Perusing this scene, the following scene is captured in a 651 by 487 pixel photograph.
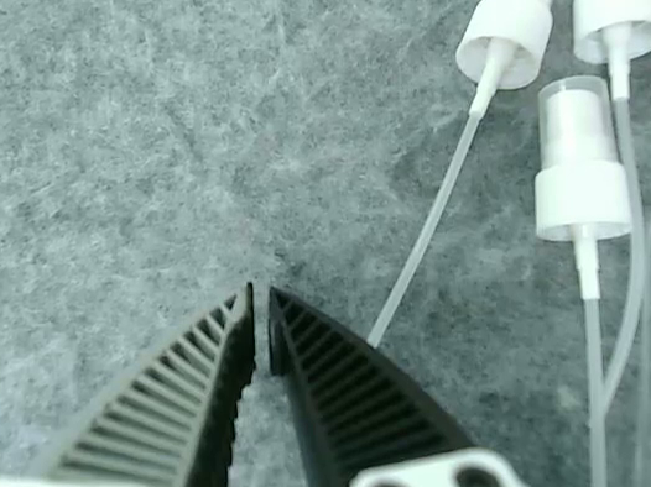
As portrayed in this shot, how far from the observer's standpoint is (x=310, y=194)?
0.508ft

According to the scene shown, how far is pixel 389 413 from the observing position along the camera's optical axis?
93 millimetres

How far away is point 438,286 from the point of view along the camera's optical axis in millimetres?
149

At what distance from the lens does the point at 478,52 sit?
0.151 metres

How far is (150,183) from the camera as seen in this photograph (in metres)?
0.158

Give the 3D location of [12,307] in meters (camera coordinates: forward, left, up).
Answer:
(0.153, 0.086, -0.017)

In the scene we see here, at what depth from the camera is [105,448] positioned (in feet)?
0.279

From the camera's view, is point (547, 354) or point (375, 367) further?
point (547, 354)

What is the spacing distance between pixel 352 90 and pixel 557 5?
2.58 inches

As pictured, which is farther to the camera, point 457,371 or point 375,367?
point 457,371

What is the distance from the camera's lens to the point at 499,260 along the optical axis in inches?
5.90

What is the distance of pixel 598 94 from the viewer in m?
0.147

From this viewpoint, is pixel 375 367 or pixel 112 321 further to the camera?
pixel 112 321

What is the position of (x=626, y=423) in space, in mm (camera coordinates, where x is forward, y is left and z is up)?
(141, -75, -45)

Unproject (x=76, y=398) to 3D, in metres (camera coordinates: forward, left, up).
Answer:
(0.147, 0.066, -0.041)

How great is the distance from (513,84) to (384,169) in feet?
0.139

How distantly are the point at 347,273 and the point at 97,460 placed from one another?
0.269ft

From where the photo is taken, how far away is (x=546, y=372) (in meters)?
0.144

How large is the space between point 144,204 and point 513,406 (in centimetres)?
11.2

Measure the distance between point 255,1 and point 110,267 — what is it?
3.51 inches

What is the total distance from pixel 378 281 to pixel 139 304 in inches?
2.56
